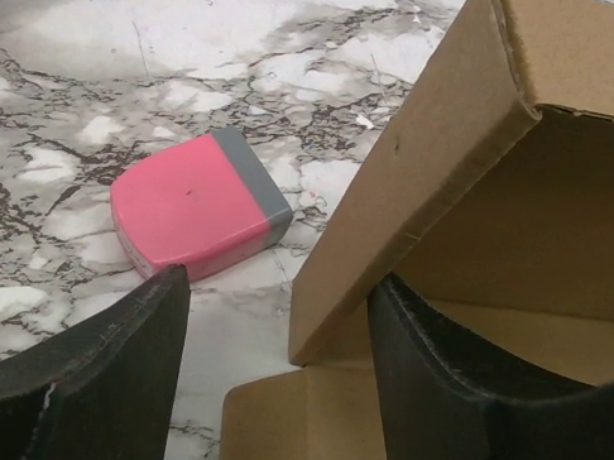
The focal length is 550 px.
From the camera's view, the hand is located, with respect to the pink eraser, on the right.
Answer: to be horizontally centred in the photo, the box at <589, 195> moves left.
